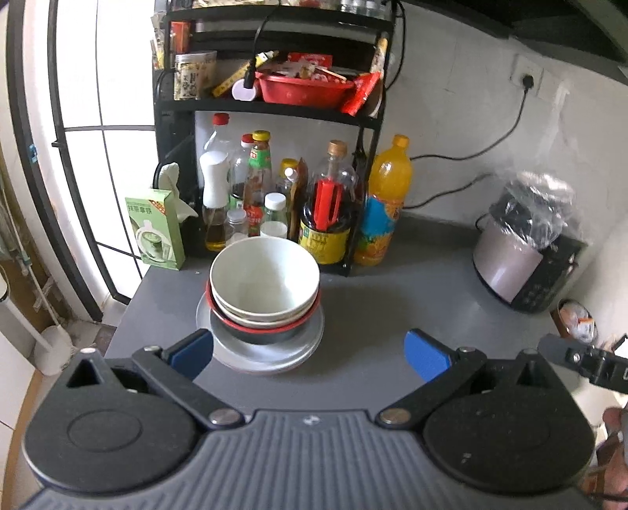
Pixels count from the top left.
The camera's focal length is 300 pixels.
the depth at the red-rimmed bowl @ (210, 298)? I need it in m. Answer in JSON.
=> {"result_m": 0.39}
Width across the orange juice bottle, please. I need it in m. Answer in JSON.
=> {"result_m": 0.07}
